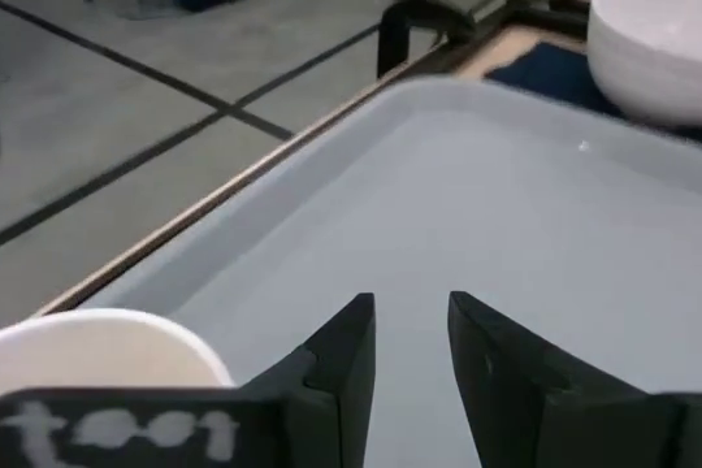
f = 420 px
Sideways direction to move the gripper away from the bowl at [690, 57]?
left

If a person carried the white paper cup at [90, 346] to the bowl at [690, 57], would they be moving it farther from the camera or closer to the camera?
farther

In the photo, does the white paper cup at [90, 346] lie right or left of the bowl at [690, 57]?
left

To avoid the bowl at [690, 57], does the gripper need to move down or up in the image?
down

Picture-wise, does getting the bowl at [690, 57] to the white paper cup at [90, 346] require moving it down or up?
down

